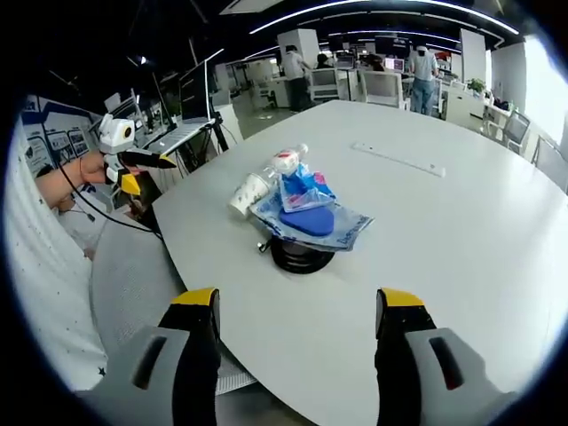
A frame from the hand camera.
**Question:** If the robot pushed the white power strip sideways toward the paper cup, would it push to the right or left, as seen by the camera?
**Answer:** Left

**Question:** Would rotating the camera to the left push the white power strip further from the centre of view?
**Answer:** Yes

